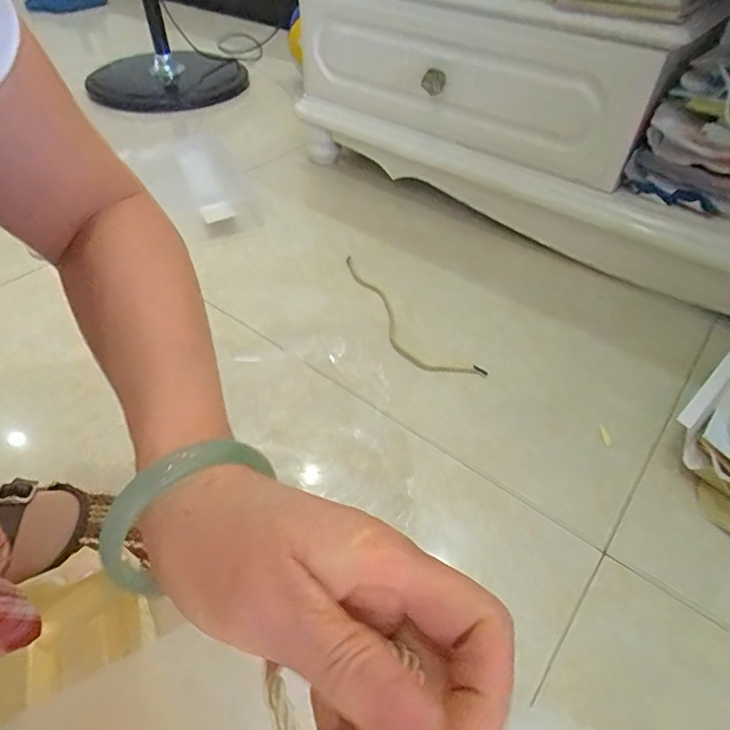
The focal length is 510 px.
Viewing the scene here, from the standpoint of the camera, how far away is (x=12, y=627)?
20.8 centimetres

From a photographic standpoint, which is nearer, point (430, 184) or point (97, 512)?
point (97, 512)

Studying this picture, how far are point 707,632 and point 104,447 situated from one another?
22.34 inches

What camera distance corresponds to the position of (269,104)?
145.9 centimetres

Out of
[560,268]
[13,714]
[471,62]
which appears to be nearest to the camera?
[13,714]

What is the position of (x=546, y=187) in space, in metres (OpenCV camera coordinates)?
(0.260, -0.255, 0.725)

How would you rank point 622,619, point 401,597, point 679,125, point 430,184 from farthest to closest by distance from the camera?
point 430,184
point 679,125
point 622,619
point 401,597

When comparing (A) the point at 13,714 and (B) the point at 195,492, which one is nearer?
(B) the point at 195,492

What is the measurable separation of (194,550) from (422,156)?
806mm

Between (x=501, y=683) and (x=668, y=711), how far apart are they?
34.2cm

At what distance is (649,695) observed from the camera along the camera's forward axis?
372 mm

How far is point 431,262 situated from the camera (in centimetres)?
77.6

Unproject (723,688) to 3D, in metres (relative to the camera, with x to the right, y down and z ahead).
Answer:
(0.272, 0.245, 0.383)

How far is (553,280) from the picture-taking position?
0.771 m

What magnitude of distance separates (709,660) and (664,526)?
0.361 ft

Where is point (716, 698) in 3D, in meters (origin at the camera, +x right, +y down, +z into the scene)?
(0.263, 0.249, 0.378)

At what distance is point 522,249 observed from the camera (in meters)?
0.807

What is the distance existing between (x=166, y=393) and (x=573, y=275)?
705mm

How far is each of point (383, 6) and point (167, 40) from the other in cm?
71.0

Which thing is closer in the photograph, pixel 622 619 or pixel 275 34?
pixel 622 619

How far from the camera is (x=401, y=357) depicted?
0.622 meters

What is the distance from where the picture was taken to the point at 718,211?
0.643 meters

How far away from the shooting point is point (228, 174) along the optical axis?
90.7 centimetres
